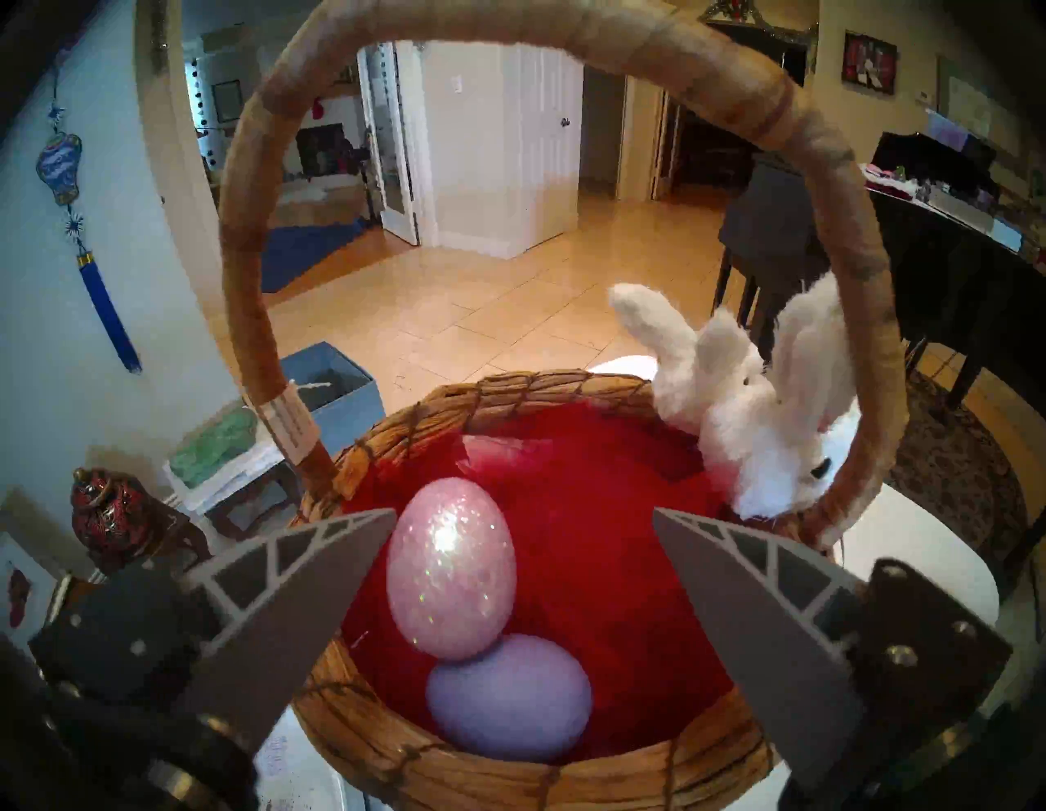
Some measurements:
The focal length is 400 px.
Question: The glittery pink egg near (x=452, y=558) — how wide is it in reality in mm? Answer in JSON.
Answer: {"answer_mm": 42}

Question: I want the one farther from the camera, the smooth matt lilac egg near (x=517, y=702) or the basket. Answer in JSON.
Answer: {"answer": "smooth matt lilac egg"}

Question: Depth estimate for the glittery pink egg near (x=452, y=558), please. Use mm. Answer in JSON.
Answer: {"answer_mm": 120}

